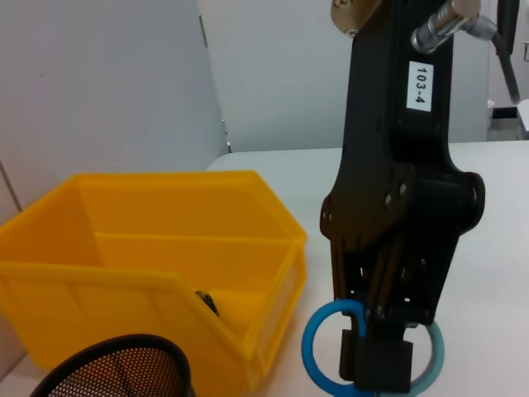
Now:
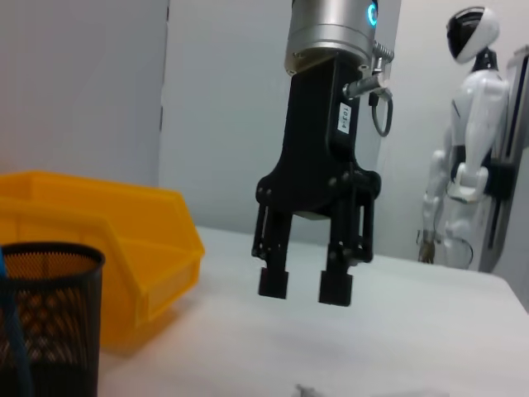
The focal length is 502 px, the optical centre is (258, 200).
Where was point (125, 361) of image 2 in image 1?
out of view
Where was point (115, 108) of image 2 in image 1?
[146, 47]
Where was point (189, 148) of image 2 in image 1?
[246, 58]
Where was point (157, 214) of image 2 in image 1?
[235, 204]
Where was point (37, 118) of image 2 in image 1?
[59, 107]
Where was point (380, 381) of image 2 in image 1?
out of view
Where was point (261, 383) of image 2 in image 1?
out of view
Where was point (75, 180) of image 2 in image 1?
[127, 179]
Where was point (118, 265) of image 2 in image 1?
[208, 327]
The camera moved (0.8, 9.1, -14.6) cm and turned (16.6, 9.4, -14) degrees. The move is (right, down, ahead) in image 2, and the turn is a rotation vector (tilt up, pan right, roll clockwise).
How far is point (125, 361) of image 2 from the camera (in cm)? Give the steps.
Same point in image 1: out of view, so can't triangulate
Depth ≈ 41.8 cm
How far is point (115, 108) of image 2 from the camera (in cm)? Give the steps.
Same point in image 1: (146, 47)
Lens distortion: small
Corrected for the turn = (146, 47) rotated by (-16.6, -9.4, 14) degrees = (88, 160)
Parallax in y = 160 - 108 = 52 px
Pixels from centre = 160 - 200 = -40 px
Depth = (focal length × move down - pixels from centre × move ahead) / parallax = (502 × 9.1 - (-40) × (-14.6)) / 52 = (4568.2 - 584) / 52 = 3984.2 / 52 = 76.6 cm
